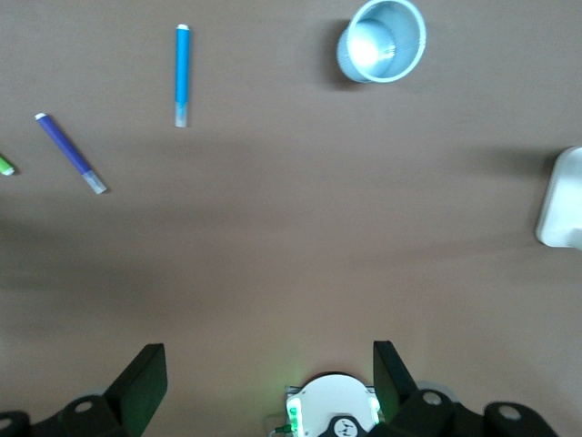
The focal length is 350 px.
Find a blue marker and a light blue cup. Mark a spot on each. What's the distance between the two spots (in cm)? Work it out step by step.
Blue marker: at (183, 31), depth ≈ 45.7 cm
Light blue cup: at (380, 45), depth ≈ 48.3 cm
Difference across the image ≈ 26.5 cm
Depth difference = 48.3 - 45.7 = 2.6 cm
Straight-line distance = √(difference across the image² + depth difference²) = √(26.5² + 2.6²) = 26.6 cm
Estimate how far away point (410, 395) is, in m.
0.110
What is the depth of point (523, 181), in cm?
56.8
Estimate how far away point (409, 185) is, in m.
0.561
